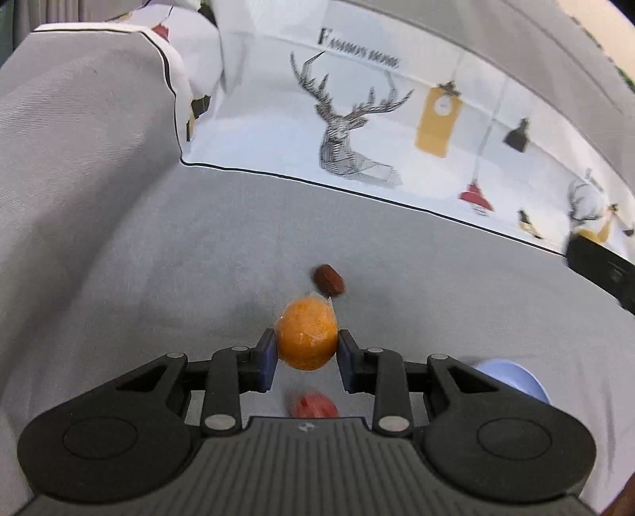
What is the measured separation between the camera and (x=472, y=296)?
0.319 metres

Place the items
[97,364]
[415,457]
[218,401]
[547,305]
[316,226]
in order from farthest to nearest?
[547,305] → [316,226] → [97,364] → [218,401] → [415,457]

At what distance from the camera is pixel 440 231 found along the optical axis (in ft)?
1.210

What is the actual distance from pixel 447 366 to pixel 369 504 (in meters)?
0.059

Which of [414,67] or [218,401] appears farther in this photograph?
[414,67]

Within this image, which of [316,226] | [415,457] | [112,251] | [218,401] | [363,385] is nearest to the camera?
[415,457]

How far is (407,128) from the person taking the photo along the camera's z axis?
1.342 ft

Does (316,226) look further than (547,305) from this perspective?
No

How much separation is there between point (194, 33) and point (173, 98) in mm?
109

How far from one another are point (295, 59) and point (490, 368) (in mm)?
446

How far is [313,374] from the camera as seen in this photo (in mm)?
228

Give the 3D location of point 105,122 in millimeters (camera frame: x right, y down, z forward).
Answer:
(-149, -103, 158)

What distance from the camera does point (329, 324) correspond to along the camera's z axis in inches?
5.66

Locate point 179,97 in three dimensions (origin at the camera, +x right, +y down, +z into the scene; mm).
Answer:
(-136, -175, 250)

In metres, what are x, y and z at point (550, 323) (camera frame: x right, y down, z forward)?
(0.365, 0.089, 0.329)

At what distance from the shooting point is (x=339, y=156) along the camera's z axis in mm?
396

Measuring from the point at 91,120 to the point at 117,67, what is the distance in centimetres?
5.7

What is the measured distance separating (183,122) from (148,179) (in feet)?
0.286

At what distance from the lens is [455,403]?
6.3cm

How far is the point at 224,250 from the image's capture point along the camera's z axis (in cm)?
27.2

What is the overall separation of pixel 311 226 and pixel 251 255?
0.253 feet

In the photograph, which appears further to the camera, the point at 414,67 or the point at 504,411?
the point at 414,67

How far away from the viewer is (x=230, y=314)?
239 mm
